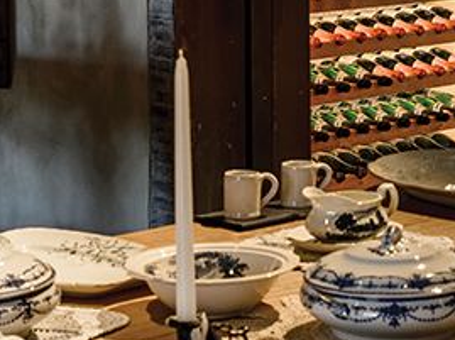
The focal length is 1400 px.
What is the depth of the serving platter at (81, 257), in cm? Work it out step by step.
Edge pixels: (0, 234), (139, 252)
Real size ≈ 22.1 cm
Size in the image = √((139 − 0)² + (252 − 234)²) = 140 px
Depth = focal length × real size ÷ size in the image = 1400 × 22.1 ÷ 140 = 221.0 cm
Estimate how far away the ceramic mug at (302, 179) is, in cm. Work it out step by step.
Edge pixels: (280, 178), (332, 178)
Real size ≈ 9.4 cm
Size in the image = 332 − 280 = 52 px
Depth = focal length × real size ÷ size in the image = 1400 × 9.4 ÷ 52 = 253.1 cm
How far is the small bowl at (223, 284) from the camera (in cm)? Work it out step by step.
Edge pixels: (126, 264), (299, 264)
Real size ≈ 24.1 cm
Size in the image = 299 − 126 = 173 px
Depth = focal length × real size ÷ size in the image = 1400 × 24.1 ÷ 173 = 195.0 cm
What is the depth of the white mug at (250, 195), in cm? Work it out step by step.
Edge pixels: (223, 189), (278, 189)
Real size ≈ 9.6 cm
Size in the image = 278 − 223 = 55 px
Depth = focal length × real size ÷ size in the image = 1400 × 9.6 ÷ 55 = 244.4 cm
